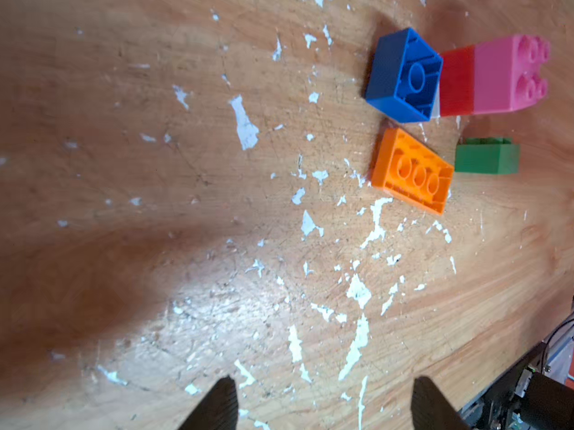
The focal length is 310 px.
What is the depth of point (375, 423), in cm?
21.7
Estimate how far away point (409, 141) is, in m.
0.173
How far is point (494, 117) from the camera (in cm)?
25.8
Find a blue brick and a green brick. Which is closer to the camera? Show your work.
Blue brick: pixel (407, 64), depth: about 15.2 cm
Green brick: pixel (486, 156), depth: about 21.1 cm
Compare the depths: 15.2 < 21.1
Closer: blue brick
